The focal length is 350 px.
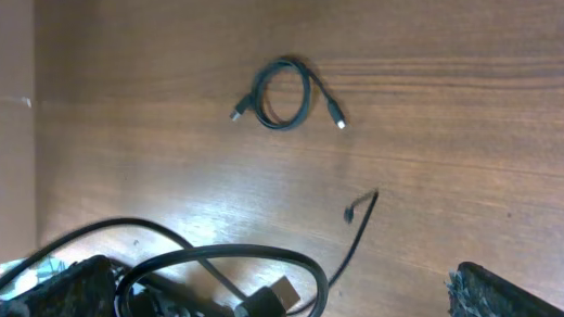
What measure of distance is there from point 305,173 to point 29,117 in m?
0.82

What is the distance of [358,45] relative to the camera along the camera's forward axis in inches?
15.04

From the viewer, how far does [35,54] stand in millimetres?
888

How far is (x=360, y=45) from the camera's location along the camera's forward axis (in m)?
0.38

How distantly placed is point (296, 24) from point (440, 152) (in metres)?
0.23

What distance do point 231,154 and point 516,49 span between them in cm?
35.5

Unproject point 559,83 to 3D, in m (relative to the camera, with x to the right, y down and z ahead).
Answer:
(0.228, -0.062, 0.282)

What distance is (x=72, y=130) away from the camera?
2.587ft

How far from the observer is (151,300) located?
0.58 meters

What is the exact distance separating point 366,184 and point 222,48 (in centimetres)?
28.2

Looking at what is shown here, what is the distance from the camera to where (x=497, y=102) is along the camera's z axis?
30.9cm

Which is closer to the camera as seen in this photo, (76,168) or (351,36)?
(351,36)

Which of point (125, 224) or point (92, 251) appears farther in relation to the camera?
point (92, 251)

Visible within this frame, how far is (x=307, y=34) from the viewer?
0.42 m

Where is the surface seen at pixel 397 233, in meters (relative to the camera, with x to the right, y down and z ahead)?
(0.121, 0.079, 0.369)

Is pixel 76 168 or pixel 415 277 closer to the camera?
pixel 415 277

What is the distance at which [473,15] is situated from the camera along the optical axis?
0.32 m
